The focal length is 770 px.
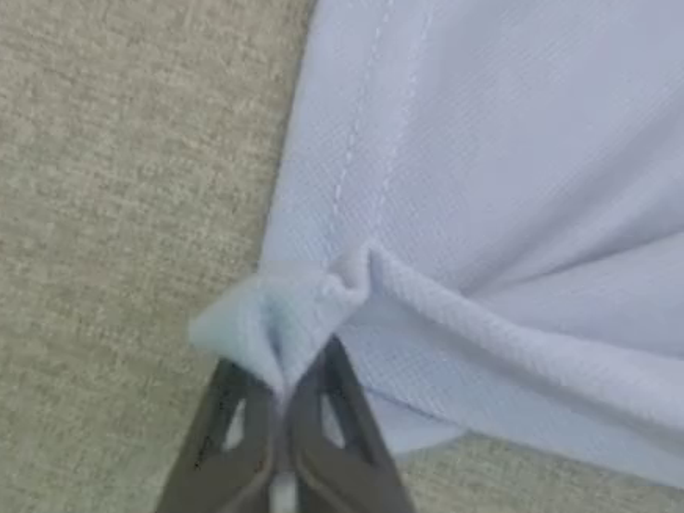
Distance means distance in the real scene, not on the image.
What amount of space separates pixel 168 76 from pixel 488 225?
5.8 cm

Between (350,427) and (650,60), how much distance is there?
91 millimetres

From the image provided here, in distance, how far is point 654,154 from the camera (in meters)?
0.14

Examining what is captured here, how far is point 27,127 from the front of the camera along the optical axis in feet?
0.39

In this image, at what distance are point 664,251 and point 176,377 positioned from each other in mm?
83

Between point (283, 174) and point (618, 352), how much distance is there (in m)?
0.06

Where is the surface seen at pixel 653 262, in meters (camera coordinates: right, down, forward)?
(0.051, 0.001, 0.132)

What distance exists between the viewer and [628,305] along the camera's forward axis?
0.428 feet

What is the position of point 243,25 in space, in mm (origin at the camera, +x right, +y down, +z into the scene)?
(-16, -38, 127)

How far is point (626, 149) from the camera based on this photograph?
0.14 m

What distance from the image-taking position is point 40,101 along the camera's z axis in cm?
11.8

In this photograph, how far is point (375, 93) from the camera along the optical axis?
5.07 inches

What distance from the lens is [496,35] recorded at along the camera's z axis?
0.440ft

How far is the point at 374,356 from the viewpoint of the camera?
0.12 meters

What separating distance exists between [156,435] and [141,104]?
0.05 metres

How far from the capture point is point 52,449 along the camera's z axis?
114 millimetres

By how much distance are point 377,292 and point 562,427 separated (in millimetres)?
40

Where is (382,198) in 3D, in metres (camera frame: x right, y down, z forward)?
(0.006, -0.010, 0.127)
